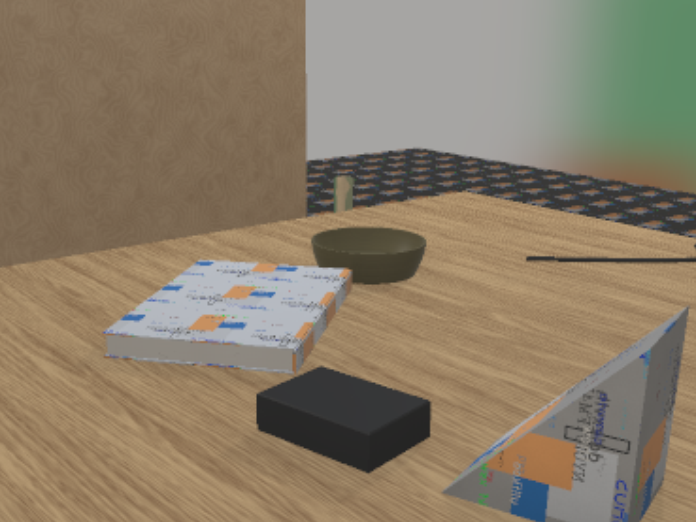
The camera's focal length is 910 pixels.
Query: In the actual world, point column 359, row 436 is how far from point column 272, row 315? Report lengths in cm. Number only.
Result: 18.3
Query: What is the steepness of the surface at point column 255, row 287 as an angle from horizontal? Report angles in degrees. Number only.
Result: 0
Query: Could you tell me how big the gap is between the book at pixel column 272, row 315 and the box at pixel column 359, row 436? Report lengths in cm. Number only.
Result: 4.0
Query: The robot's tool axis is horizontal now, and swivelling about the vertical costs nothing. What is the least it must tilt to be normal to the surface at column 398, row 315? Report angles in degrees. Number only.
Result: 90
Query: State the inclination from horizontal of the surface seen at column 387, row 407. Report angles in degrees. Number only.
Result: 0
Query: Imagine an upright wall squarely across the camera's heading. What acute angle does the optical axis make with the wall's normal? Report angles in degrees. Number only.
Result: 15
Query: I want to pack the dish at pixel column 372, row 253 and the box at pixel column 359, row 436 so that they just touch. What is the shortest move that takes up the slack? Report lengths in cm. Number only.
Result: 21.7
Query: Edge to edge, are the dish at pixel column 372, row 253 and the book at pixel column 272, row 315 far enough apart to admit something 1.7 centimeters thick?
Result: no
